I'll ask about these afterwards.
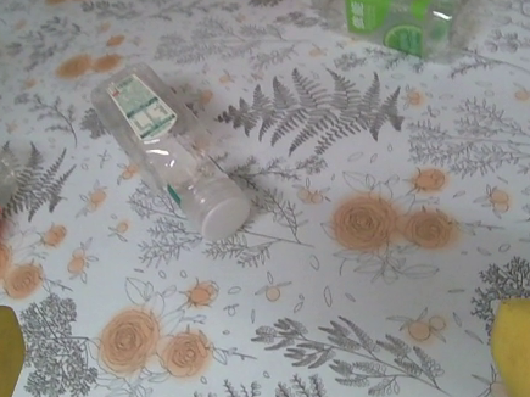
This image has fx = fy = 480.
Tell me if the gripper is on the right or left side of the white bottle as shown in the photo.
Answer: Left
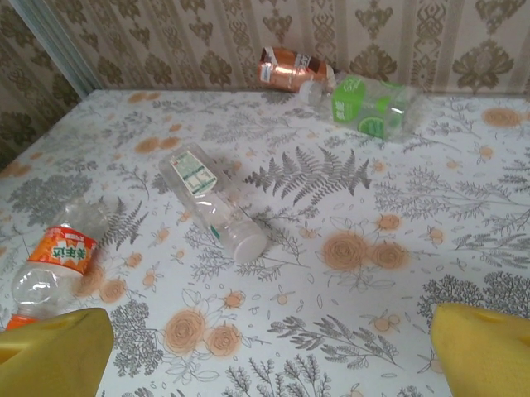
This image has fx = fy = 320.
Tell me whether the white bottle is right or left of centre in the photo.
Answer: Right
